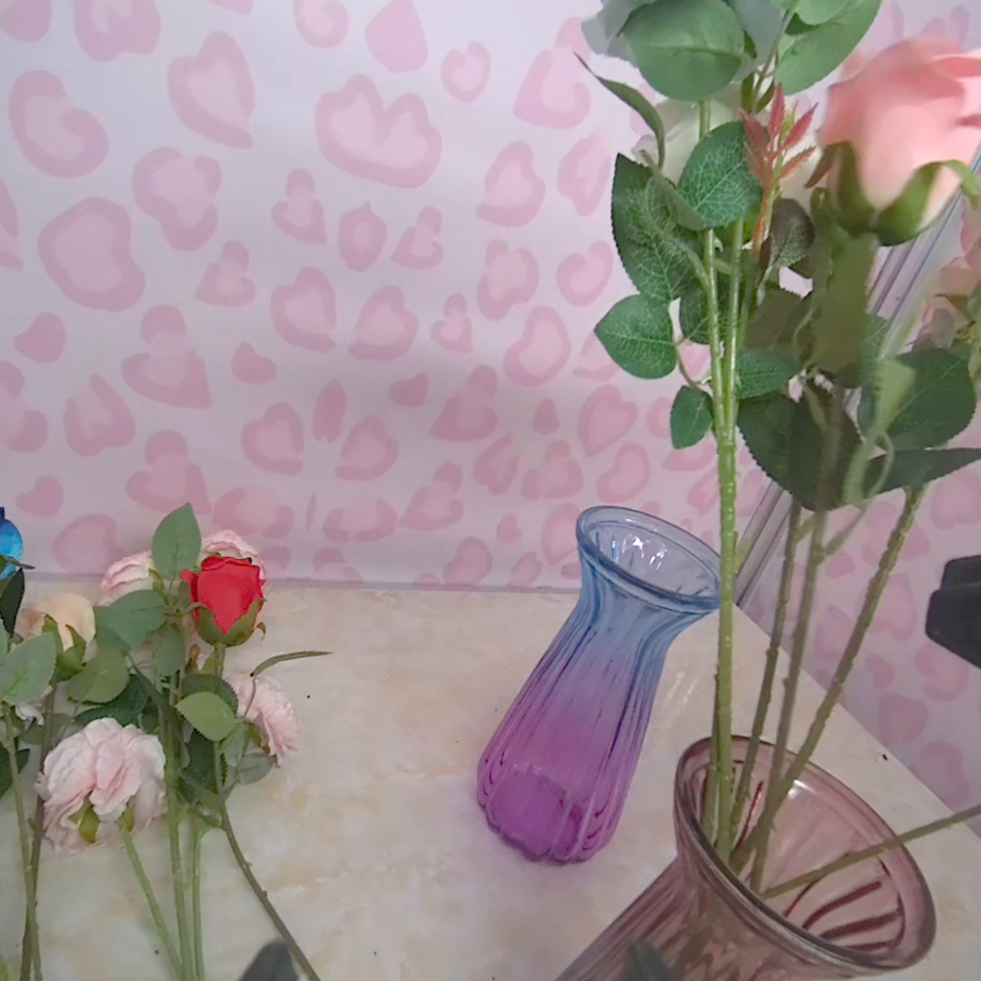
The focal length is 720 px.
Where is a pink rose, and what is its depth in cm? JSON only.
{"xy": [905, 127], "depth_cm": 24.3}
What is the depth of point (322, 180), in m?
0.56
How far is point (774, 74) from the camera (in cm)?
25.2
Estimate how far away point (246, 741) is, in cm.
47.4
